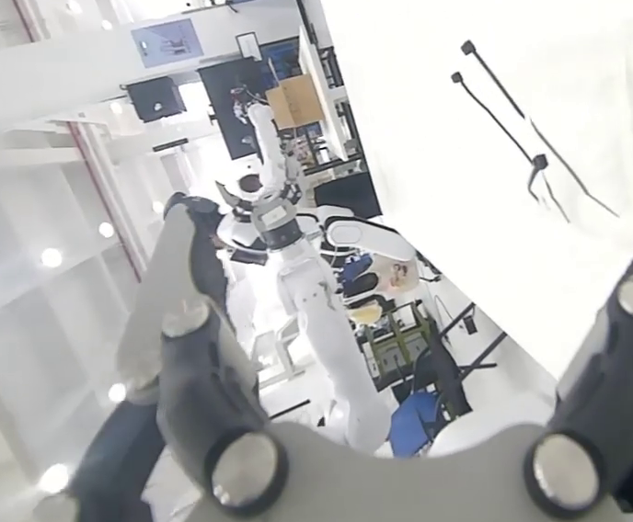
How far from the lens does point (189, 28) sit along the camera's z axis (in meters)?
4.72

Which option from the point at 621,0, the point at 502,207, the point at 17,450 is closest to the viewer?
the point at 621,0

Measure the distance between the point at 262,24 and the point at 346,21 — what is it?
484.5cm

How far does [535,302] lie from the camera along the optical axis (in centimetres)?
27.6

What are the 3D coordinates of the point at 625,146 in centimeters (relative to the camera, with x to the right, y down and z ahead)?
(12.1, -4.4, 13.4)

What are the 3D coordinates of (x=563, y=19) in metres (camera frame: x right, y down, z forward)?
(0.102, -0.101, 0.140)

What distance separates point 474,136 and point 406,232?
441mm

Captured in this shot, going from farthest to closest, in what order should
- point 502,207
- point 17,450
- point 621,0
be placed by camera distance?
point 17,450
point 502,207
point 621,0

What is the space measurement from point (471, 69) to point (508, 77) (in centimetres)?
5.3

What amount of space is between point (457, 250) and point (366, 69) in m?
0.30

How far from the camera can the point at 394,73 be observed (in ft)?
1.40

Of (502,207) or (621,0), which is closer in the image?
(621,0)

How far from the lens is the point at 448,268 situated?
0.50 meters

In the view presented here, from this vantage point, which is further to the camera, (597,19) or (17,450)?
(17,450)

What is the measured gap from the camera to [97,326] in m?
6.60

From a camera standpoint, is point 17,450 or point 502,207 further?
point 17,450

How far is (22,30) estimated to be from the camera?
217.98 inches

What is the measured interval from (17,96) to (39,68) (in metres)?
0.38

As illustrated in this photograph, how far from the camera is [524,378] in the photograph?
2.12m

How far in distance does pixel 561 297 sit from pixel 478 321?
2.71m

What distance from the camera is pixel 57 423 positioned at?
5816 mm

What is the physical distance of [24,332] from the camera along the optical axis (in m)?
5.62

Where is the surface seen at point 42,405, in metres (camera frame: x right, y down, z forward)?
(-2.807, 1.458, 5.701)
